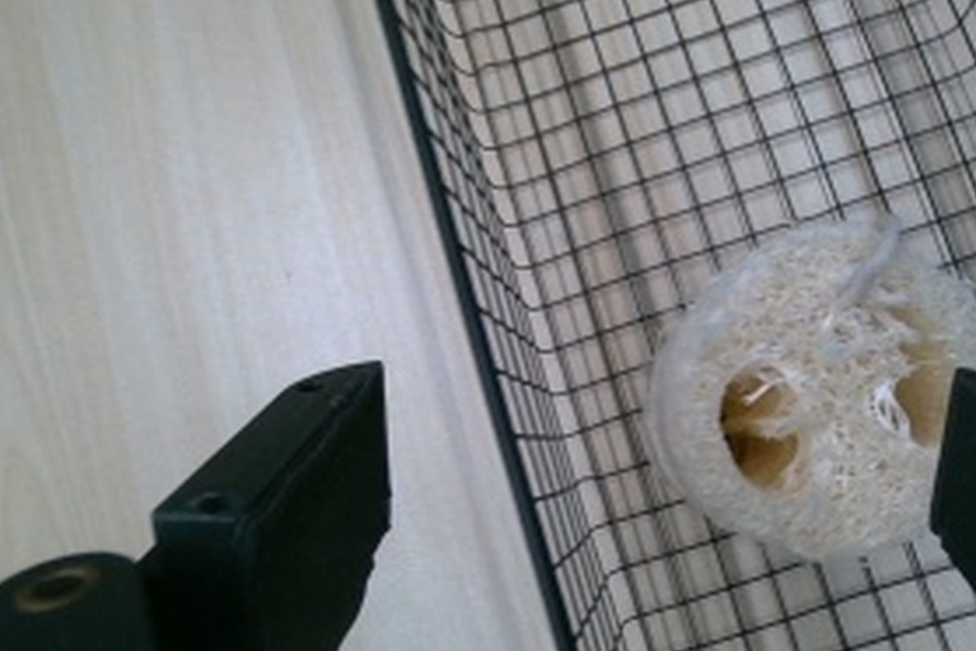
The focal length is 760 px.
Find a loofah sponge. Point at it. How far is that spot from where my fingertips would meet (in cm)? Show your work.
Where the fingertips would meet: at (646, 394), depth ≈ 11.2 cm
Loofah sponge: at (816, 393), depth ≈ 13.9 cm
Forward = object depth - fingertip depth = 13.9 - 11.2 = 2.7 cm
Right of the fingertips ≈ 3.3 cm
Down from the fingertips ≈ 0.2 cm
Distance = √(forward² + right² + down²) = √(2.7² + 3.3² + 0.2²) = 4.3 cm
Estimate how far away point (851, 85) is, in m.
0.227
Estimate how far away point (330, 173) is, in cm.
24.2
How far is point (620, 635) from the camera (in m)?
0.216
